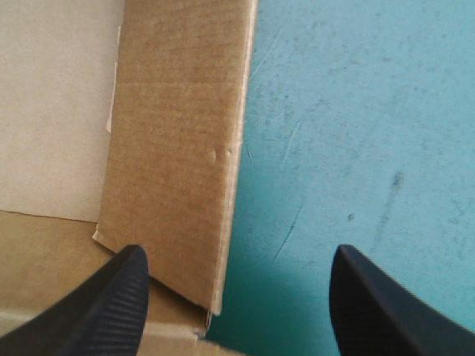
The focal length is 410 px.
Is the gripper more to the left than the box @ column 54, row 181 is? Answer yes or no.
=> no
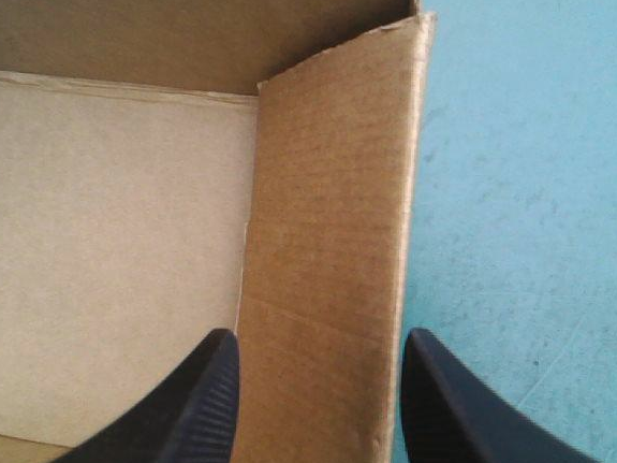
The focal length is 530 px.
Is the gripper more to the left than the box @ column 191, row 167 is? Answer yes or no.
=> no
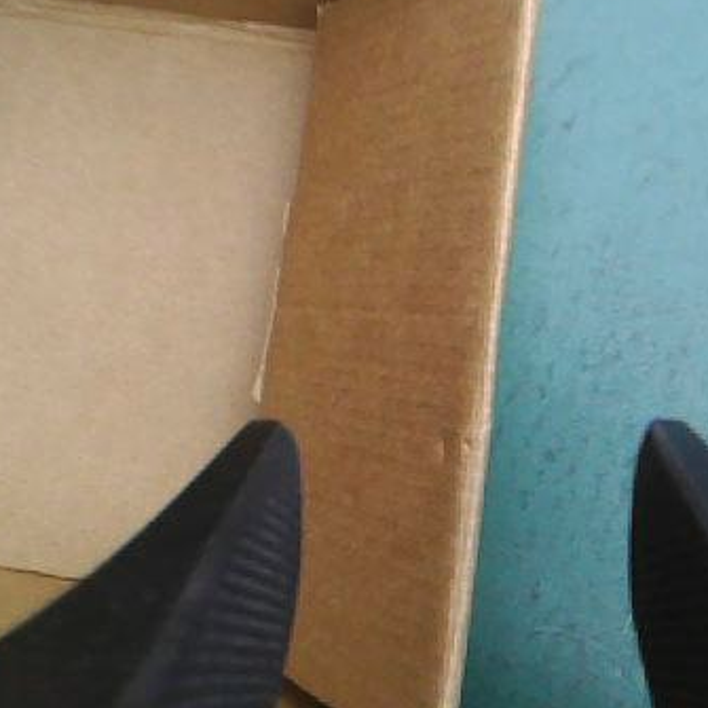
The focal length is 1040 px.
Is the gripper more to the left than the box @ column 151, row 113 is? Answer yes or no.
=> no
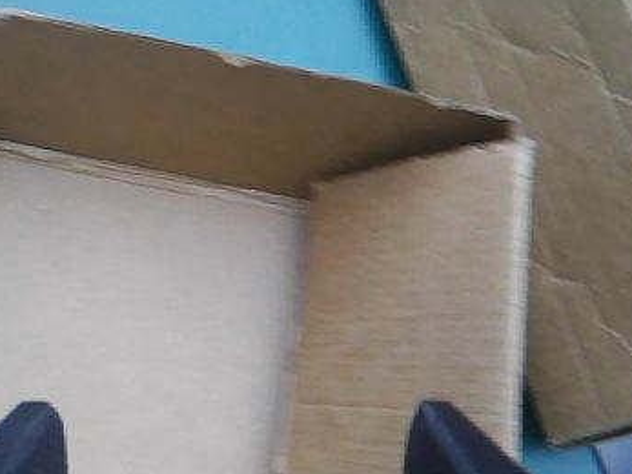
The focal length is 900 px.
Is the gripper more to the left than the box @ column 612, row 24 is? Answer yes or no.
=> yes
